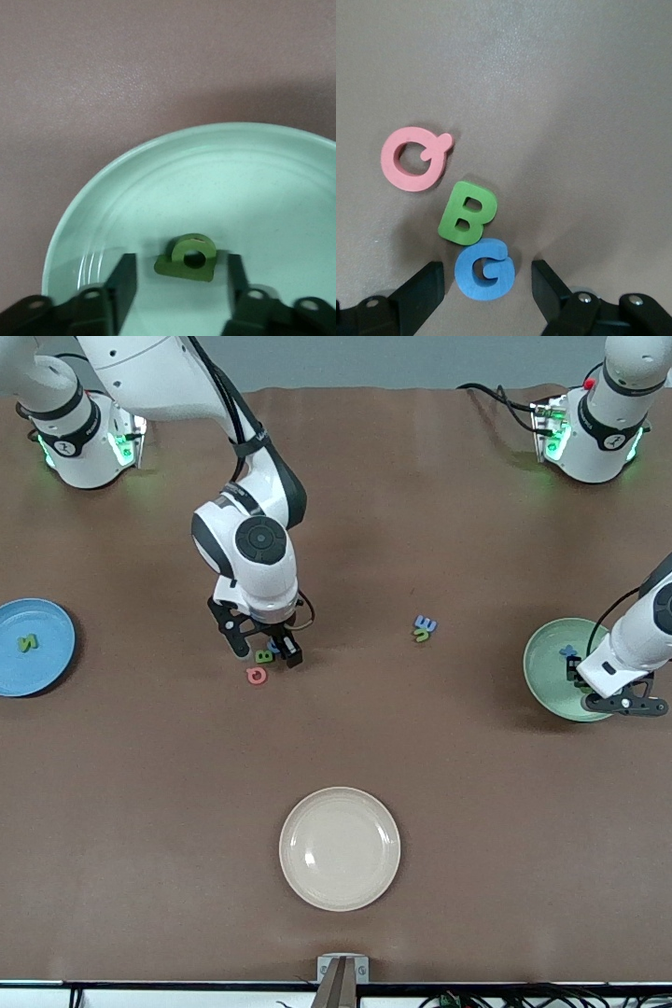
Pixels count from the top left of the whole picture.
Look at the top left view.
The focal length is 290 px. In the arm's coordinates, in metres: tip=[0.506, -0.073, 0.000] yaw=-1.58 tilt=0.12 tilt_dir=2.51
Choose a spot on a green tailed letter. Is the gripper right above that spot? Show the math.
Green tailed letter: at (188, 257)
Going straight down, the gripper lands at: (181, 277)
Offset right in the image: about 0.005 m
Offset up in the image: about 0.015 m
Image right, in the arm's axes = (cos(yaw), sin(yaw)) = (cos(-1.58), sin(-1.58)) = (-0.009, -1.000)
Image up, in the arm's axes = (-sin(yaw), cos(yaw)) = (1.000, -0.009)
Move = offset right * image right + offset up * image up = 0.005 * (-0.009, -1.000) + 0.015 * (1.000, -0.009) = (0.015, -0.005) m
Goal = tip + move = (0.506, -0.073) + (0.015, -0.005) = (0.521, -0.078) m
Distance to move = sqrt(0.015^2 + (-0.005)^2) = 0.016 m
Lined up (within 0.02 m)? 0.016 < 0.02, so yes
